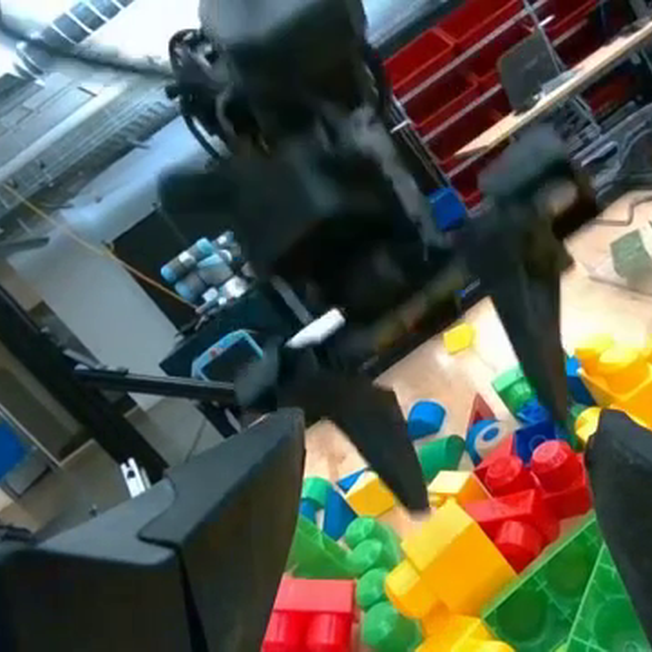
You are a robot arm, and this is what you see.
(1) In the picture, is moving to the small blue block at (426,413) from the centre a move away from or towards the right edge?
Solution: Towards
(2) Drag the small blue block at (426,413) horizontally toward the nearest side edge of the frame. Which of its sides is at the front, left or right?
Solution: Right
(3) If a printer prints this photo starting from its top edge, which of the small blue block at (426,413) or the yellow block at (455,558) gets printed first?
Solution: The small blue block
